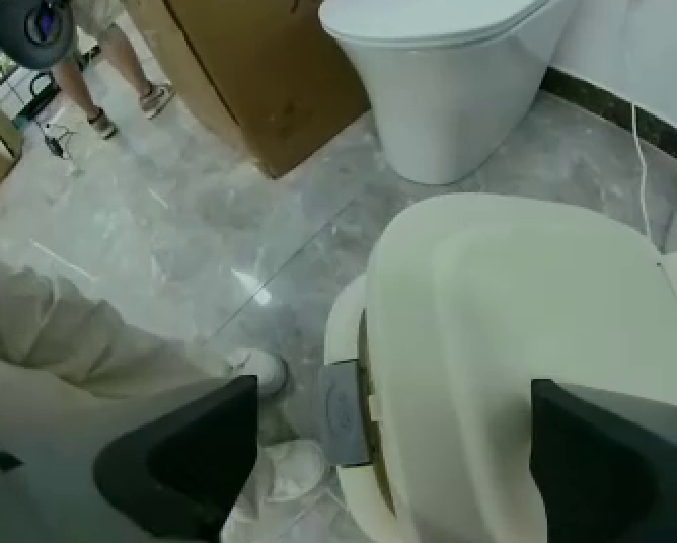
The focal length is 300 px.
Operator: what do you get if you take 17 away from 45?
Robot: 45 minus 17 is 28.
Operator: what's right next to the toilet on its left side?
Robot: a big brown box
Operator: What's the distance to the spot at pixel (349, 414) from the camera position in inches?
Robot: About 7.0 inches.
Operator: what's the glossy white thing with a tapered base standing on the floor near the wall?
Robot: a toilet
Operator: Note to self: check how much farther point (252, 209) is from the camera than point (380, 98). Answer in inches.
Robot: About 11.9 inches.
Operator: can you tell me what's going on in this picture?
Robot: a gripper's black fingers are over a cream-colored lidded container on a grey tiled floor, with a toilet, a big brown box and people's legs around it.
Operator: Tell me if point (515, 11) is farther away than point (536, 159). True or false?
Robot: False.
